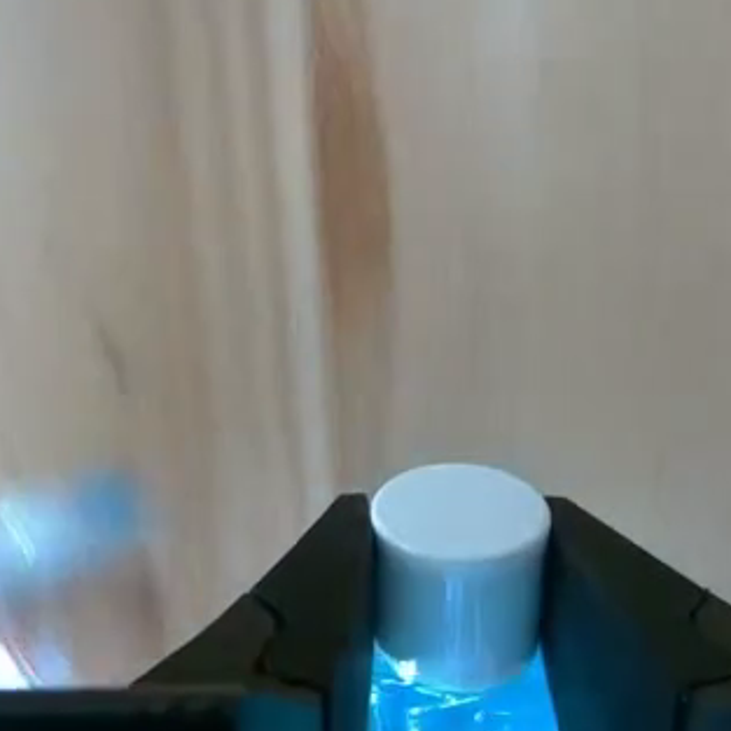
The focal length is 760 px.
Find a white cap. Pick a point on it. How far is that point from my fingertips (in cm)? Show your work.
Where the fingertips would meet: at (446, 543), depth ≈ 11.0 cm
White cap: at (461, 521), depth ≈ 9.2 cm
Ahead = object depth - fingertip depth = 9.2 - 11.0 = -1.8 cm
Right of the fingertips ≈ 0.0 cm
Down from the fingertips ≈ -0.6 cm
Straight-line distance = sqrt(ahead^2 + right^2 + down^2) = sqrt((-1.8)^2 + 0.0^2 + (-0.6)^2) = 1.9 cm
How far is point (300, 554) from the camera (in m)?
0.08
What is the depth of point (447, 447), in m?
0.16
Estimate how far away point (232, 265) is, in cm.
16.7
